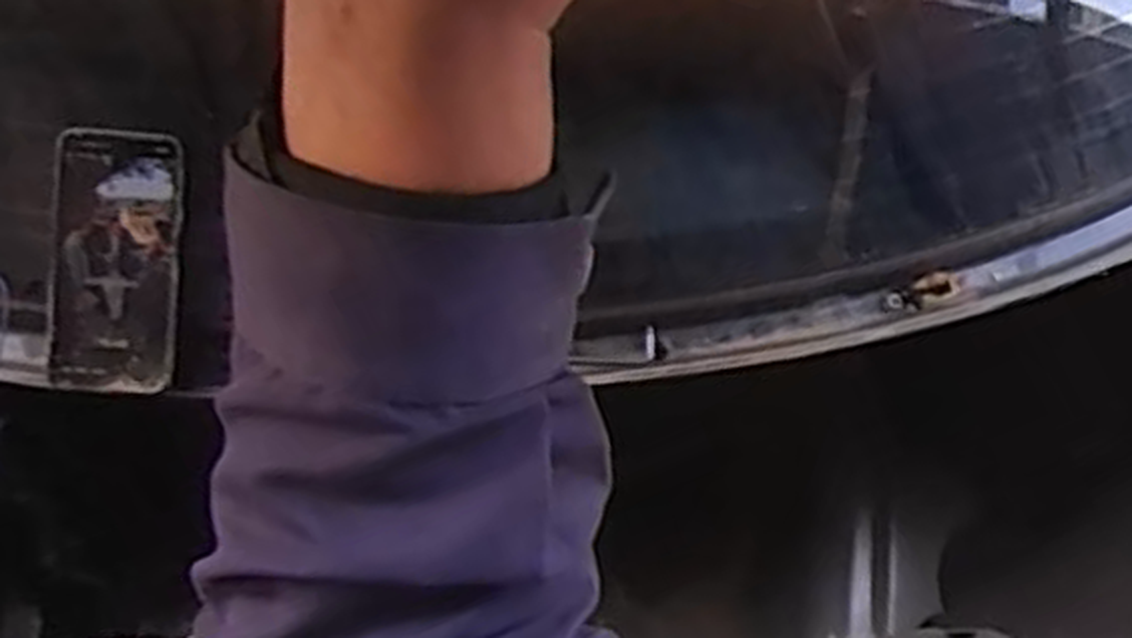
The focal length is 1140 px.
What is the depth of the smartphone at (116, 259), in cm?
71.3
